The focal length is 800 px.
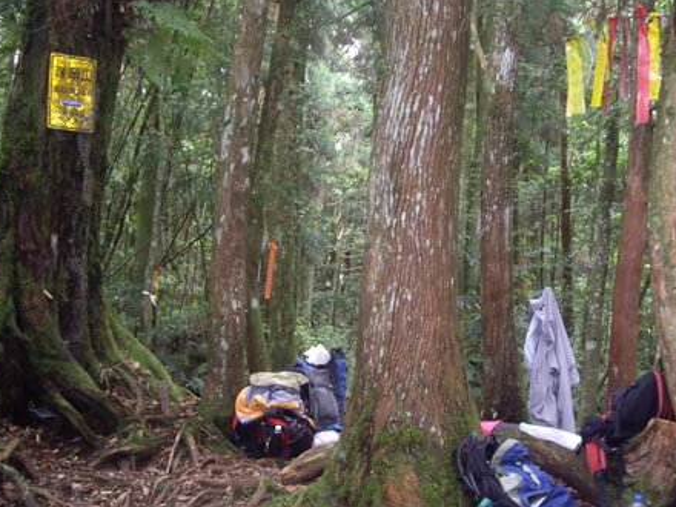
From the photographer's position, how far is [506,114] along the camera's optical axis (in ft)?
31.9

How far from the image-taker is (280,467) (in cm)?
763

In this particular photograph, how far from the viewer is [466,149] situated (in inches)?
712

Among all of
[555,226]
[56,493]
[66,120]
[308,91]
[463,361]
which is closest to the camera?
[463,361]

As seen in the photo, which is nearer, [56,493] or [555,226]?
[56,493]

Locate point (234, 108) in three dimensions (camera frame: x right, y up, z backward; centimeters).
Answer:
(-115, 161, -900)

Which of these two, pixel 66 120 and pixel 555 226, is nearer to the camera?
pixel 66 120

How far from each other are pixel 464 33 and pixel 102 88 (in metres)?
4.90

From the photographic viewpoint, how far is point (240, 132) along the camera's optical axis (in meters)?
8.97

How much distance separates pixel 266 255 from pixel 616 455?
395 inches

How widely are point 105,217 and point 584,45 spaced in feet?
39.4

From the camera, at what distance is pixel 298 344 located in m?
22.0

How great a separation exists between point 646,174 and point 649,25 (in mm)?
3346

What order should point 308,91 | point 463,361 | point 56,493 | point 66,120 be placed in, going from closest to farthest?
point 463,361 < point 56,493 < point 66,120 < point 308,91

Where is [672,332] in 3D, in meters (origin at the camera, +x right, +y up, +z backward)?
(2.25, -0.53, -5.22)

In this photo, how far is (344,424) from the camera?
550cm

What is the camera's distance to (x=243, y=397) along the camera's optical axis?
26.8 ft

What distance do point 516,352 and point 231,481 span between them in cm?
435

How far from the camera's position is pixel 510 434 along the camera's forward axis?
6.33 meters

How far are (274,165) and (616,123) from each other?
5700mm

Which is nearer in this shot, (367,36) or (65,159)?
(65,159)

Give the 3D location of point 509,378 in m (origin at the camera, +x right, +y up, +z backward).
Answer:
(2.10, -1.54, -9.65)

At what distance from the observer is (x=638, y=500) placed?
512 cm
